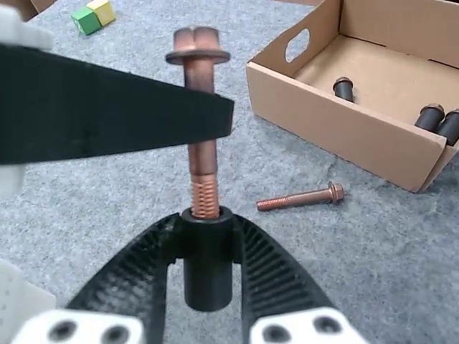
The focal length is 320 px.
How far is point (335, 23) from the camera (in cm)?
38.0
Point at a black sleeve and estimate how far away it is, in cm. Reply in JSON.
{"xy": [206, 272], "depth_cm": 12.3}
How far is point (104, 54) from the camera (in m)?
0.47
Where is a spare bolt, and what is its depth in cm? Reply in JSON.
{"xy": [301, 197], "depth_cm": 27.3}
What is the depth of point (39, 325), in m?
0.07
